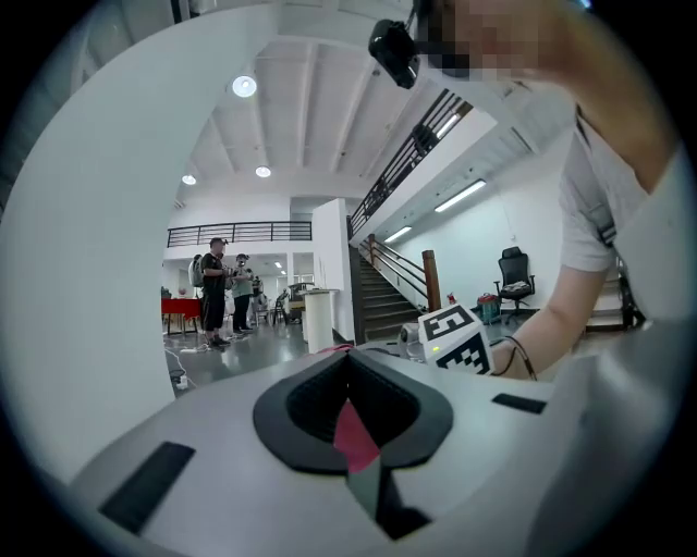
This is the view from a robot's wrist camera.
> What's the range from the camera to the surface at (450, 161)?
1.823 meters
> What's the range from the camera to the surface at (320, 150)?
5.486 meters
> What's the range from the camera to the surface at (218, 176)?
5.307 meters
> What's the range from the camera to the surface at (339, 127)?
4.517 meters
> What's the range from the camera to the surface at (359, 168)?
6.581 meters
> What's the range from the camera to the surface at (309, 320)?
1.720 meters
